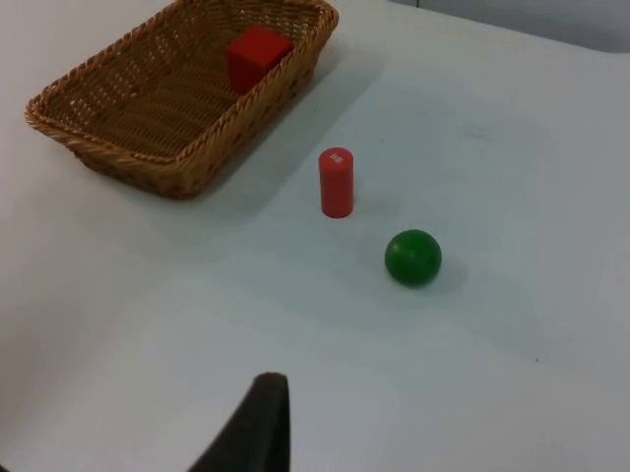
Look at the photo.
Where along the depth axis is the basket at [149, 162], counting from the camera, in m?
Around 0.493 metres
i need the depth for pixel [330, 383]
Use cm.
Around 42.7 centimetres
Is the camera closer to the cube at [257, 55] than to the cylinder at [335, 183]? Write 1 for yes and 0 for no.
0
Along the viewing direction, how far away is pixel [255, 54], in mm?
Around 594 millimetres
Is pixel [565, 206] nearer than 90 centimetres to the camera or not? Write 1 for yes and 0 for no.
1
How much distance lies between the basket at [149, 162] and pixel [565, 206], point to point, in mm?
Around 357 millimetres
